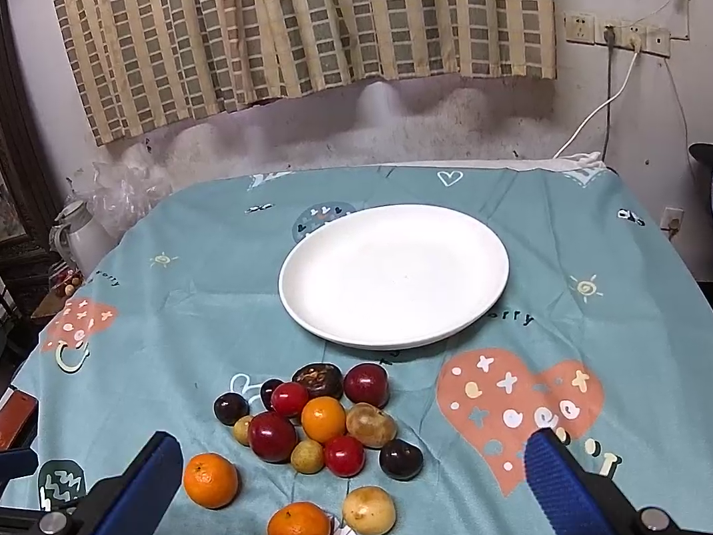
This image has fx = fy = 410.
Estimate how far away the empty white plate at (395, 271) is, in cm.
44.9
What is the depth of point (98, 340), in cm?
47.4
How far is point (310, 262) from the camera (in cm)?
50.0
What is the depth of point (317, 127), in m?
1.13
